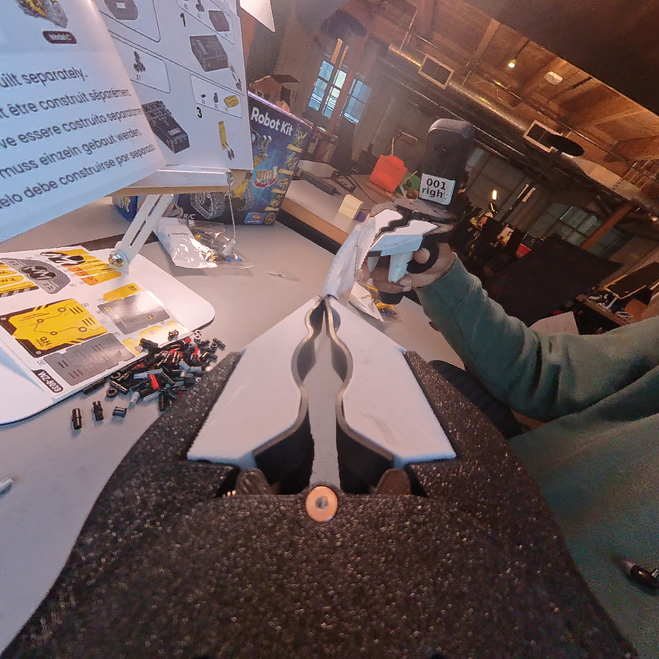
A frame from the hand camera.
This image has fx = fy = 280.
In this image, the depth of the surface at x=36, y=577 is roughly 5.9 inches.
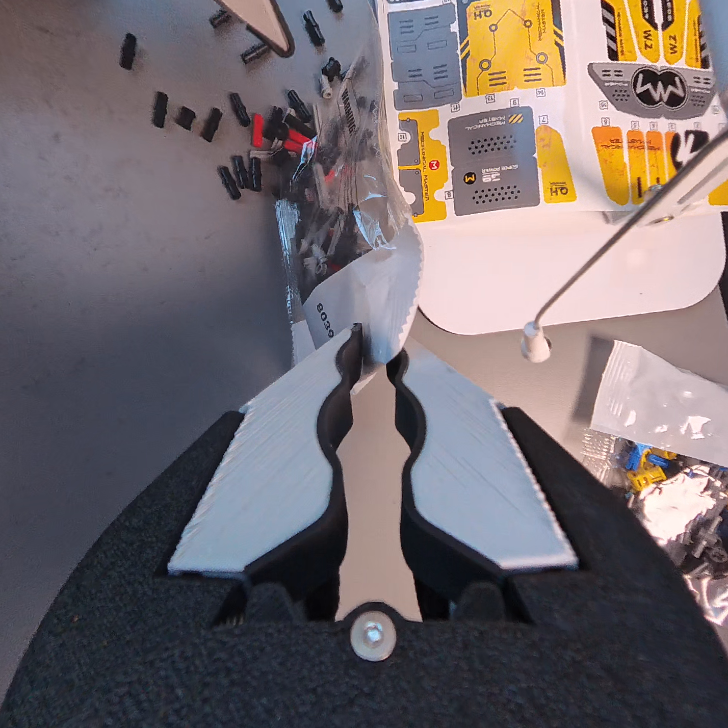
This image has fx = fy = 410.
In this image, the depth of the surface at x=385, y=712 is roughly 1.8 inches.
